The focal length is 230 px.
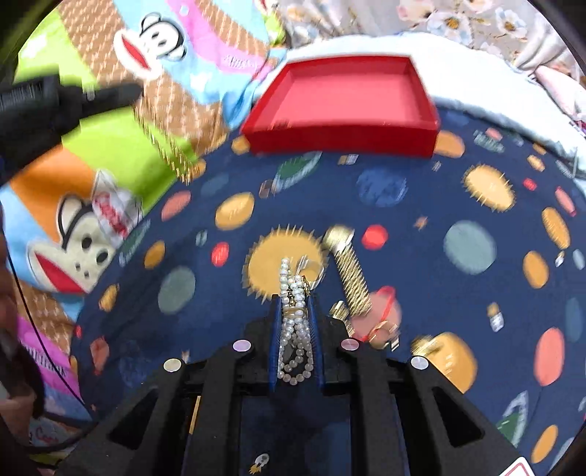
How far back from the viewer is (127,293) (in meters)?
0.21

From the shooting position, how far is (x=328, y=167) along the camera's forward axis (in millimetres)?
241

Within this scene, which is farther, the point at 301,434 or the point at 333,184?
the point at 333,184

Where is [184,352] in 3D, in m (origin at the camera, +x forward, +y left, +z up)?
(0.158, 0.091, -0.088)

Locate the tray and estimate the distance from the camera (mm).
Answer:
[340,139], 236 mm

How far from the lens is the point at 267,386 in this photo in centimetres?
6.6

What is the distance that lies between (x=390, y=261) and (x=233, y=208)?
16.9 cm

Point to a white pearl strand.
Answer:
[293, 330]

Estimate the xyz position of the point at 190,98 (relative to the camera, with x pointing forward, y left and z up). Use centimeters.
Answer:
(37.8, 22.5, 32.1)

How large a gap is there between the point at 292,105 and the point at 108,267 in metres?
0.39

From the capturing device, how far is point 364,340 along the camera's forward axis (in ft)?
0.45

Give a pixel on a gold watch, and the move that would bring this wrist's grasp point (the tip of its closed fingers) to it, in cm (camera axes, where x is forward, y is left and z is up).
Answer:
[348,266], offset (3.9, -4.0, 2.2)

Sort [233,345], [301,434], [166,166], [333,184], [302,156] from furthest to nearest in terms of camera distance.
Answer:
[166,166]
[302,156]
[333,184]
[301,434]
[233,345]

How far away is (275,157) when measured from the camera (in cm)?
28.0

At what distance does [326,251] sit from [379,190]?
0.273ft

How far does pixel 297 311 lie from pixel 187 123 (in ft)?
1.36

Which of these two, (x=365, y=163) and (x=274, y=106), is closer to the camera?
(x=365, y=163)

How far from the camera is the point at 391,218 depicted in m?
0.18

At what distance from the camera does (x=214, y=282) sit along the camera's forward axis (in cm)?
19.1

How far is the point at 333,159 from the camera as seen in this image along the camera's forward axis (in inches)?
9.80
